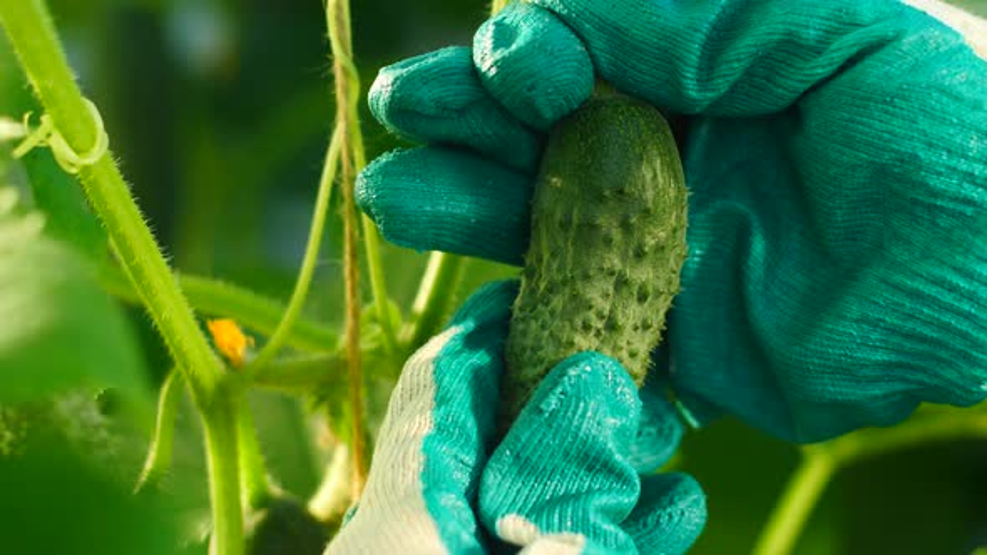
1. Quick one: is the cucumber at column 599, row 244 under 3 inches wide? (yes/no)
yes
